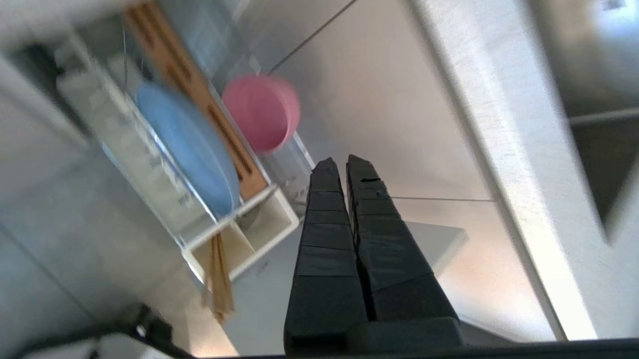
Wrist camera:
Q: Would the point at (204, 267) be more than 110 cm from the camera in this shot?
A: nope
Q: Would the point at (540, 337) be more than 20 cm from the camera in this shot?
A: yep
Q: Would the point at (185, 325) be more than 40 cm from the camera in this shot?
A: yep
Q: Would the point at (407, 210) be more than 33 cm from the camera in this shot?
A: yep
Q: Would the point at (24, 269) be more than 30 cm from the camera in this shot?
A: yep
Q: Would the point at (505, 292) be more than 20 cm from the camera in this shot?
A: yep
